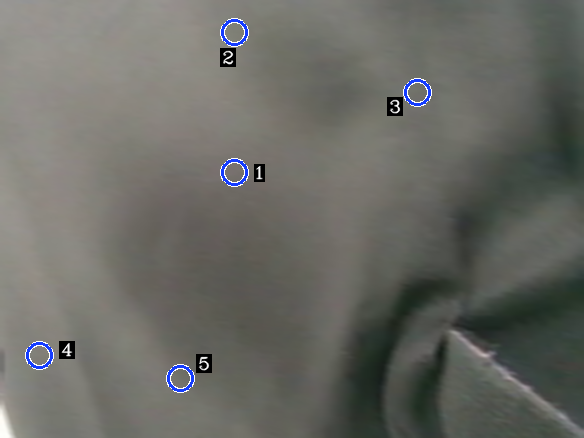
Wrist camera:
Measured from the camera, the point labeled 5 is 0.170m away.
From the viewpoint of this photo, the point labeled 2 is 0.148m away.
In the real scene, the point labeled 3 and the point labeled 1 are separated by 0.039m, point to point.
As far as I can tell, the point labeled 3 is 0.141m from the camera.
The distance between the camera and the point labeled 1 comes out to 0.154m.
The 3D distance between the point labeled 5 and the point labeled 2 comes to 0.076m.
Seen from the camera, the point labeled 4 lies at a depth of 0.182m.
